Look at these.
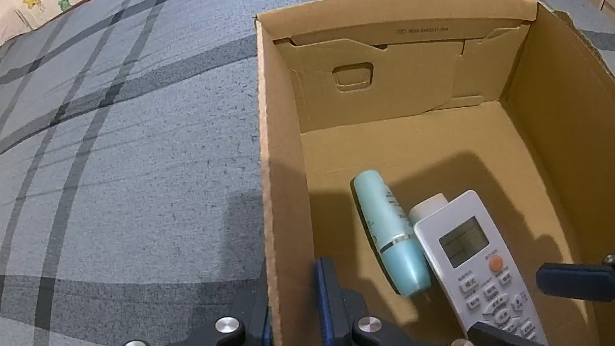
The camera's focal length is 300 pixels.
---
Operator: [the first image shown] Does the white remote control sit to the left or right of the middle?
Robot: Right
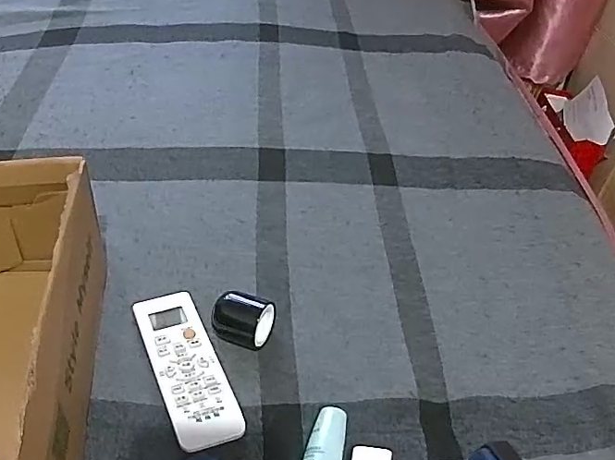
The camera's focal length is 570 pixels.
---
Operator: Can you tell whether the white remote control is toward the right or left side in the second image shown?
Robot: Left
